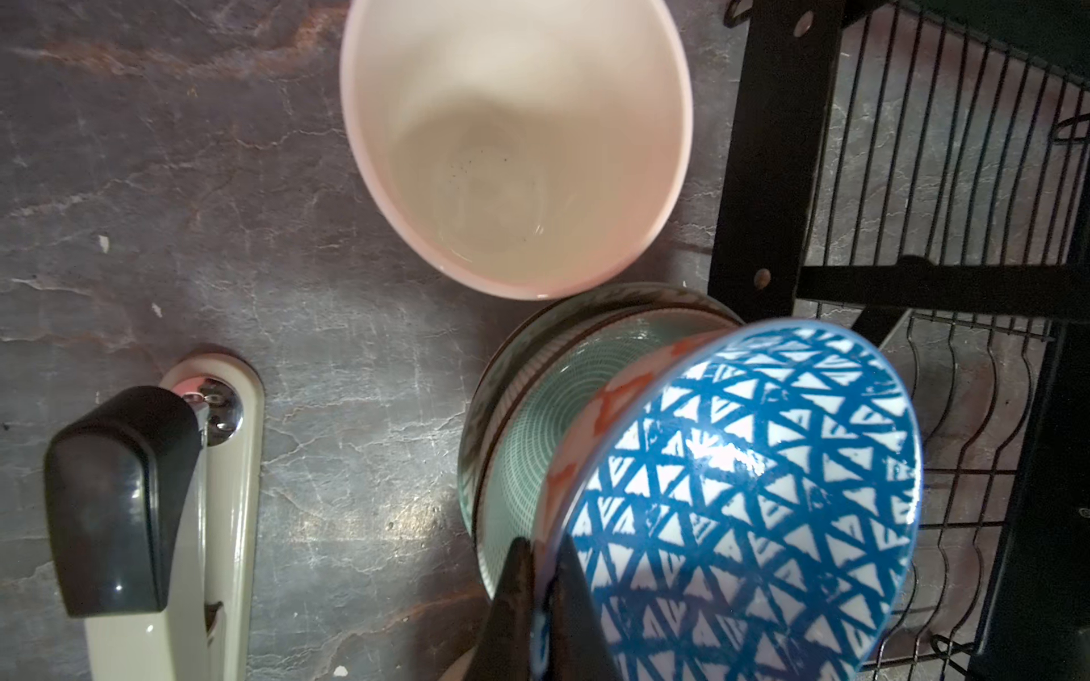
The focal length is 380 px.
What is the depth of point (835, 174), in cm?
22.7
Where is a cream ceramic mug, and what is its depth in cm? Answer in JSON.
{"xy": [516, 180], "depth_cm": 17.8}
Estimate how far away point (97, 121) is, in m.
0.149
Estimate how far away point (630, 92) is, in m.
0.108
